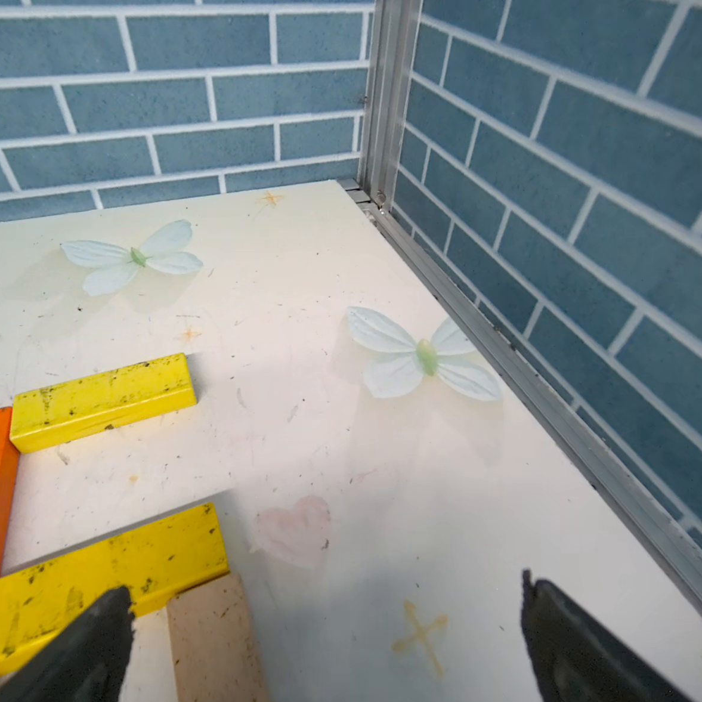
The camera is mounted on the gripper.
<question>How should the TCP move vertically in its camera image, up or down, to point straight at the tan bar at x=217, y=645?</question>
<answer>Down.</answer>
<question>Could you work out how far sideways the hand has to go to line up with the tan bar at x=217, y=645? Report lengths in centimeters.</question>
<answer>Left 3.8 cm.</answer>
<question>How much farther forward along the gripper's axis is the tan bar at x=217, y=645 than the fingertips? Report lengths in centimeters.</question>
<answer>2.8 cm.</answer>
